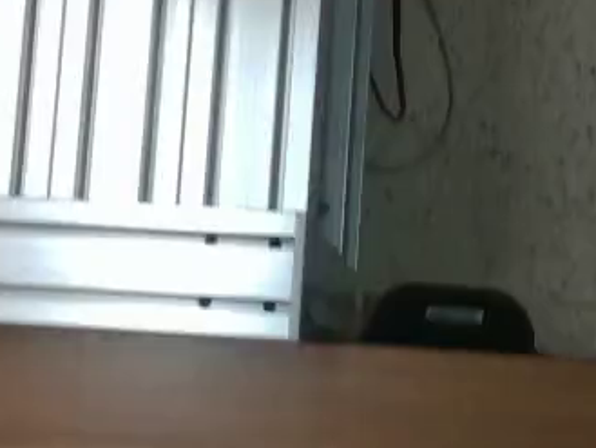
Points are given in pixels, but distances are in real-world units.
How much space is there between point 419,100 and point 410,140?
0.05m

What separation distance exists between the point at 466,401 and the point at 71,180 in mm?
218

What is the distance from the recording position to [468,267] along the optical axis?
49.97 inches

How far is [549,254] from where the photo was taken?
126.3 cm

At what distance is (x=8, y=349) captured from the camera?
0.57 meters

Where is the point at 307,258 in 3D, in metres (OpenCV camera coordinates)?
(0.004, 0.016, 0.512)

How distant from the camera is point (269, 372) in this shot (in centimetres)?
55.3

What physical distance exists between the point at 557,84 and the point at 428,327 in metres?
0.52

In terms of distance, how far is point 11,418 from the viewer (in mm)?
562

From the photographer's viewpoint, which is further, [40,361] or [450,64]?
[450,64]

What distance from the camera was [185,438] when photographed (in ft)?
1.82

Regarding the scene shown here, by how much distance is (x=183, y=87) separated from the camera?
51.7 centimetres

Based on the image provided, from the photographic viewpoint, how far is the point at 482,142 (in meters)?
1.28

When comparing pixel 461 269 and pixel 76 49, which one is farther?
pixel 461 269

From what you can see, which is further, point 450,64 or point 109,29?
point 450,64

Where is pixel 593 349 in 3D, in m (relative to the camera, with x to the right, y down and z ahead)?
(0.334, 0.141, 1.250)

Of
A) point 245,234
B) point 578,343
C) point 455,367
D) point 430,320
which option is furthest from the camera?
point 578,343

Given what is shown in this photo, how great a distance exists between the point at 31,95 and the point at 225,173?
9.9 cm

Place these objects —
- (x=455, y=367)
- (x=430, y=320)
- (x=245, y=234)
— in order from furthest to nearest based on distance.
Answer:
(x=430, y=320)
(x=455, y=367)
(x=245, y=234)

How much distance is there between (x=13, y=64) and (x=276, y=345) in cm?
18.5

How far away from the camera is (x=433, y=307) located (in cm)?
87.5

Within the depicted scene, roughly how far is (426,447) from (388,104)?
2.598 ft

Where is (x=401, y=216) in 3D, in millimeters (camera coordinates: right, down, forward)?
(120, -8, 1281)
